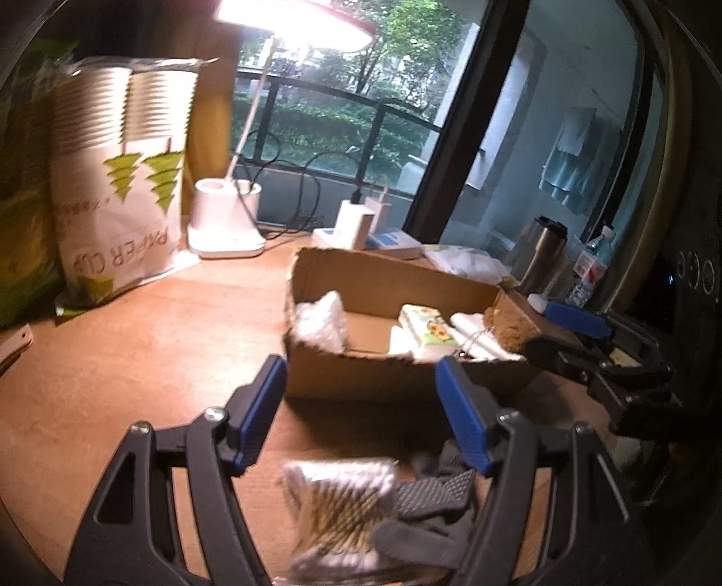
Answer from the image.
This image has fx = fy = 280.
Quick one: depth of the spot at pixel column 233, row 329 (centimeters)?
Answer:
Looks like 22.8 centimeters.
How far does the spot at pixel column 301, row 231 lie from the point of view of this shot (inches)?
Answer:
About 17.1 inches from the camera.
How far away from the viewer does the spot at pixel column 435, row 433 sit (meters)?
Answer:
I'd estimate 0.203 meters.
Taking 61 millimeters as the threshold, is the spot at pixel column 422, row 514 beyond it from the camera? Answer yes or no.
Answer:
yes
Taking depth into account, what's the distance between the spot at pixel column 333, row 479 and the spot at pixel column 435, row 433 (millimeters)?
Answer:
114 millimeters
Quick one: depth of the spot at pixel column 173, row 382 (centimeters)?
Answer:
Approximately 16.2 centimeters.
